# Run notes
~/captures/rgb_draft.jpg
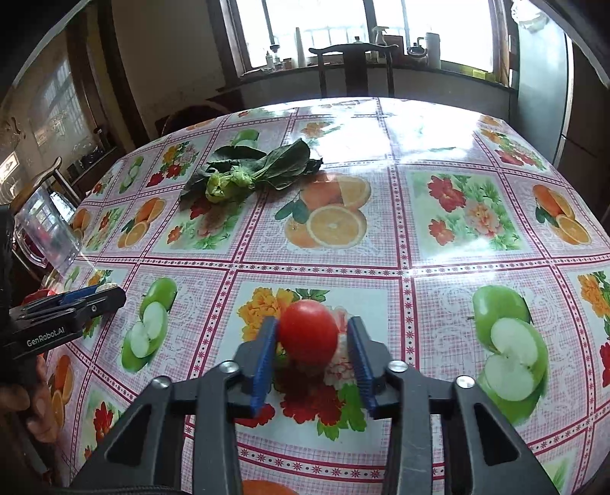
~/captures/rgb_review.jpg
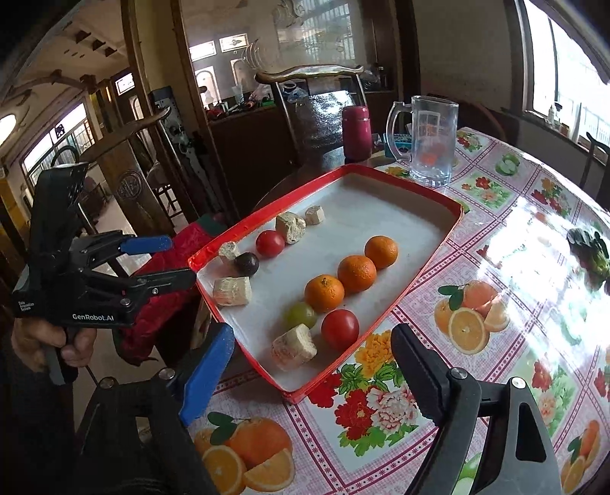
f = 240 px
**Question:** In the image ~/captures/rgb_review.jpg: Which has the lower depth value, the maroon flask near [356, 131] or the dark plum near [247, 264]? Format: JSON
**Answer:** {"value": "dark plum"}

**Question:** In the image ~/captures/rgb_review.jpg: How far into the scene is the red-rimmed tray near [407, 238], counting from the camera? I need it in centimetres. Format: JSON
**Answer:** {"value_cm": 26.8}

